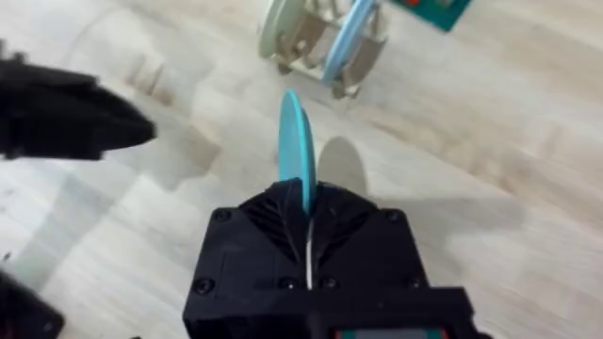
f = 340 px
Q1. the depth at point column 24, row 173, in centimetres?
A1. 46.2 centimetres or so.

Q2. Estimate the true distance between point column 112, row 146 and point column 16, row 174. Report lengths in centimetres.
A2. Roughly 30.8 centimetres in a straight line.

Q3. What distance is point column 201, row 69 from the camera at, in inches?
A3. Approximately 17.4 inches.

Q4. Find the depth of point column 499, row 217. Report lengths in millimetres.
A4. Around 366 millimetres.

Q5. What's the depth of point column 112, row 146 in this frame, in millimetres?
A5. Somewhere near 271 millimetres.

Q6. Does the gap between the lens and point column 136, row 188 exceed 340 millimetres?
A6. Yes.

